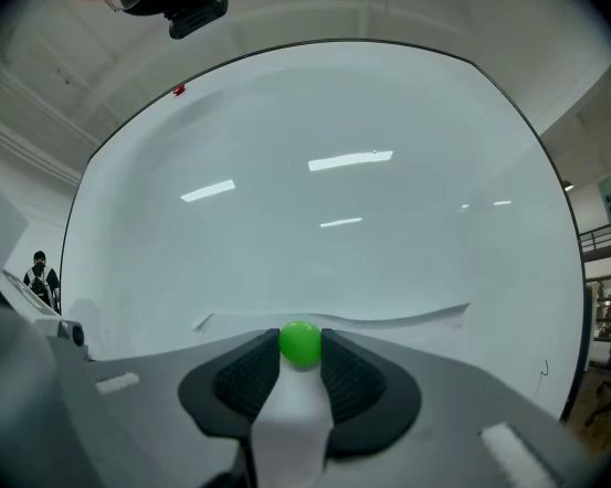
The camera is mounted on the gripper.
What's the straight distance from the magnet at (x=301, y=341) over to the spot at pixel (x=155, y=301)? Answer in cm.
Best guess: 15.2 cm.
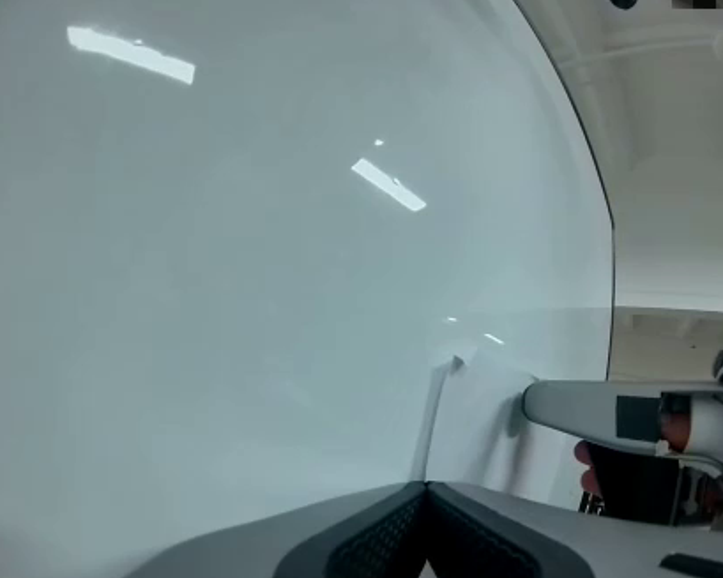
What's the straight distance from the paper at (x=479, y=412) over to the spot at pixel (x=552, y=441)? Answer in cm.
Best guess: 15.6 cm.
